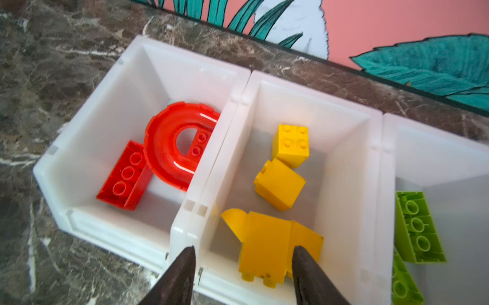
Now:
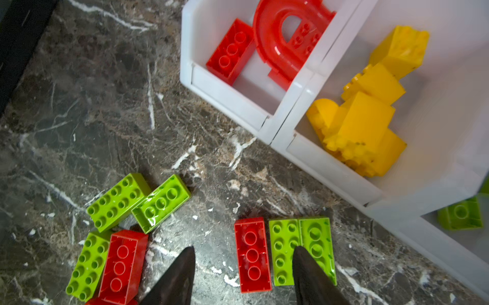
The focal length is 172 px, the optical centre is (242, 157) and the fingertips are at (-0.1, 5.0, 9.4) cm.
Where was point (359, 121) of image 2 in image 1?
[259, 246]
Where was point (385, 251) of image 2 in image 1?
out of view
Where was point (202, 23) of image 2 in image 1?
[72, 169]
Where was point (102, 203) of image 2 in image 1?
out of view
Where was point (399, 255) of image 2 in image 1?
out of view
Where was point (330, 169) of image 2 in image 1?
[256, 298]
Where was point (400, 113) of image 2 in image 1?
[313, 193]
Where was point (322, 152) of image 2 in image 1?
[239, 281]
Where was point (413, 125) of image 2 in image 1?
[324, 209]
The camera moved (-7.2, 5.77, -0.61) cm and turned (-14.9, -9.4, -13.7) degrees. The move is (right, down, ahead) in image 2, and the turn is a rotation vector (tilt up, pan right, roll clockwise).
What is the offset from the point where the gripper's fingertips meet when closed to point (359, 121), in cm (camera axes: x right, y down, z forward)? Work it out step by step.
In image 1: (259, 246)
Lens distortion: small
With the camera's turn undone = (259, 246) rotated by (14.9, 9.4, 13.7) degrees = (270, 201)
Parallax in x = 270 - 359 = -89 px
Pixels from centre = 270 - 242 = 28 px
Depth = (focal length · move right - pixels from centre · move ahead) / parallax = (172 · (-7.2) - 28 · (-0.61)) / (-89) = (-1238.4 - (-17.08)) / (-89) = -1221.32 / (-89) = 13.7 cm
Right of the camera = (x - centre x) · depth / focal length = (359 - 242) · 13.7 / 172 = 9.3 cm
Down from the camera = (y - centre y) · depth / focal length = (121 - 157) · 13.7 / 172 = -2.9 cm
From the fingertips = (right, down, depth) - fingertips = (9.3, -2.9, 13.7) - (-0.1, 5.0, 9.4) = (9.4, -7.9, 4.3) cm
Between the fingers? no
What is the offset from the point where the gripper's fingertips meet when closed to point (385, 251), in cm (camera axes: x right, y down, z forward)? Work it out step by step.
In image 1: out of view, so can't triangulate
Depth by eye ≈ 18.8 cm
Right of the camera ≈ 15.8 cm
Down from the camera ≈ 9.7 cm
From the fingertips = (right, down, depth) - fingertips = (15.8, 9.7, 18.8) - (-0.1, 5.0, 9.4) = (15.9, 4.7, 9.4) cm
Between the fingers? no
